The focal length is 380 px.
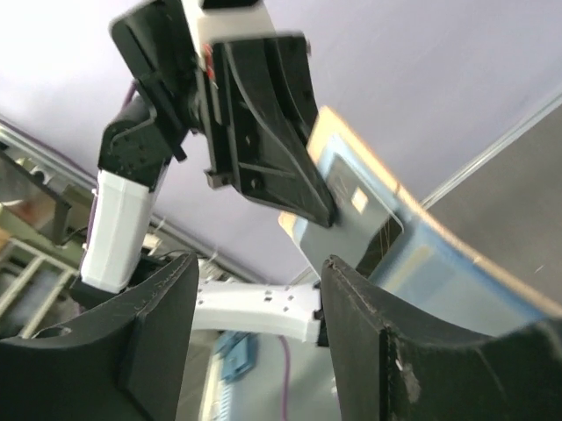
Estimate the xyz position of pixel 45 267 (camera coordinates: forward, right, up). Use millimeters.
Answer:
(3854, -2477, -604)

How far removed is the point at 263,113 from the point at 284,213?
70mm

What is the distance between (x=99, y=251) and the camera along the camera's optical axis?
1.370 ft

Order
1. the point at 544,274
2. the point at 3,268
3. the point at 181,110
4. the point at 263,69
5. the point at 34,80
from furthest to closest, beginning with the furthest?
the point at 3,268
the point at 34,80
the point at 544,274
the point at 181,110
the point at 263,69

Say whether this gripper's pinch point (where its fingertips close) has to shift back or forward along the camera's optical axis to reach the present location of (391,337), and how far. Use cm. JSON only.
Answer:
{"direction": "back", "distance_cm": 8.0}

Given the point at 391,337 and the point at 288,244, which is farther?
the point at 288,244

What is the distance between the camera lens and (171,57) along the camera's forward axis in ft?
0.955

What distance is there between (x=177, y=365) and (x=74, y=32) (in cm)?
65.4

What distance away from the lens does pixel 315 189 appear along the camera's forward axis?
8.24 inches

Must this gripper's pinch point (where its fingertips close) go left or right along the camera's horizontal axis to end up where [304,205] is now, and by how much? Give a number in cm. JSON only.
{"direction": "right", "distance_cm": 2.3}

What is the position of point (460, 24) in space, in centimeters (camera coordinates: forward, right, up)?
(59.5, 27.6, 28.5)

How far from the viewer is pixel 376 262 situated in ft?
0.647

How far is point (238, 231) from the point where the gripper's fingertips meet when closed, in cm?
67.5

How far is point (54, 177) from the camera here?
710mm

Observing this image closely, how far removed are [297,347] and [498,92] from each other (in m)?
0.582

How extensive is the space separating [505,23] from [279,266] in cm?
60.6

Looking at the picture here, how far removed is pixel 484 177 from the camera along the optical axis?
602 mm

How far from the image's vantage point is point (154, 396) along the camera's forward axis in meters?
0.089

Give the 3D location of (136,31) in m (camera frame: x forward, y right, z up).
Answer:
(0.279, -0.108, 0.134)

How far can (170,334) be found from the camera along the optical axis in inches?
4.07

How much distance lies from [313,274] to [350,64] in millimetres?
447

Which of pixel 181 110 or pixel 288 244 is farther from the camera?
pixel 288 244

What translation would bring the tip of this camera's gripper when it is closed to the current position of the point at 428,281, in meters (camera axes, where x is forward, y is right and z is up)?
(0.030, 0.078, -0.013)

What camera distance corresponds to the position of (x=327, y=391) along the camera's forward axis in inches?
23.94

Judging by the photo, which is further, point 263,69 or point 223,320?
point 223,320

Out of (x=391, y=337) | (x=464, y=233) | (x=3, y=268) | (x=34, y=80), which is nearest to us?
(x=391, y=337)

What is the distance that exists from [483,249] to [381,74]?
0.319m
